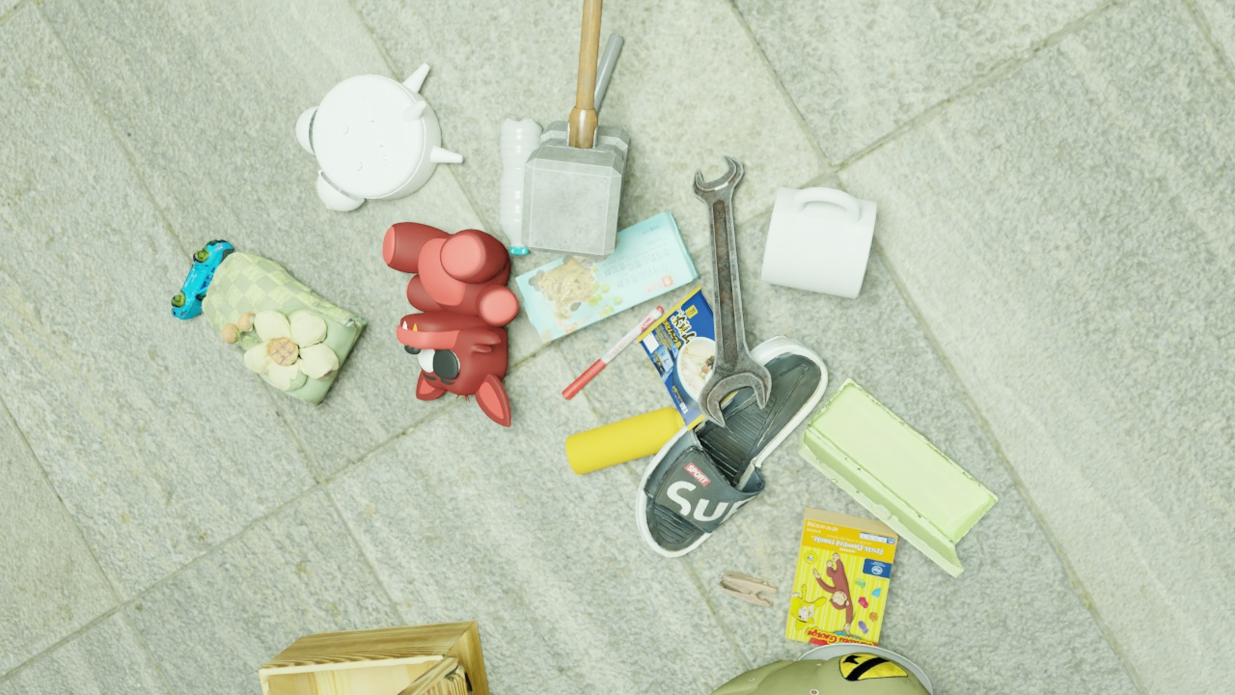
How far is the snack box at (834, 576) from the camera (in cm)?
89.2
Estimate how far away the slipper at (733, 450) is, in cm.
87.4
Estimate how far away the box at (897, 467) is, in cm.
84.9
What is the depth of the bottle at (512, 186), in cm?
91.3
